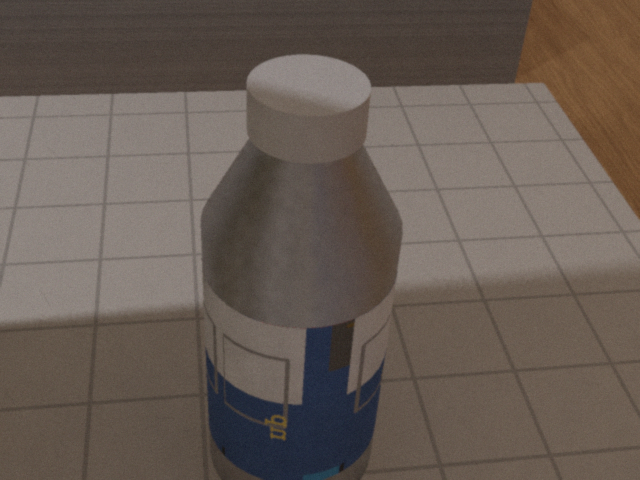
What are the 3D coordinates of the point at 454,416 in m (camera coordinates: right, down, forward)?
(0.048, 0.063, 0.307)

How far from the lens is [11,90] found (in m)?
0.530

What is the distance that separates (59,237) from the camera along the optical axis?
372mm

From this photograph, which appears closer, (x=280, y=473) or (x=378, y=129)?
(x=280, y=473)

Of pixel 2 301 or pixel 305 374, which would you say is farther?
pixel 2 301

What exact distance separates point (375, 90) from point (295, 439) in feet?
0.911

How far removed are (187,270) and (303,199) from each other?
0.161 metres

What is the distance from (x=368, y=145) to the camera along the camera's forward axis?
0.442 metres

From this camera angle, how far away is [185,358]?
322mm

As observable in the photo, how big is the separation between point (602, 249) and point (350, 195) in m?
0.210

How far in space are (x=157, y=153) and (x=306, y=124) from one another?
24.1 centimetres

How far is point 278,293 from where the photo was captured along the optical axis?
21.6cm

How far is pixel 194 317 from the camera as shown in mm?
339

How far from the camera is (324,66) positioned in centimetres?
21.6

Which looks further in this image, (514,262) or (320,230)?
(514,262)

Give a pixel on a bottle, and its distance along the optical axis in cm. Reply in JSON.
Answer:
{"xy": [298, 280], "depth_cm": 21.3}

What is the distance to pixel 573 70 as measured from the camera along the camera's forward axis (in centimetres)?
209.8

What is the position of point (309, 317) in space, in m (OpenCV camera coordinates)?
(-0.003, 0.020, 0.220)
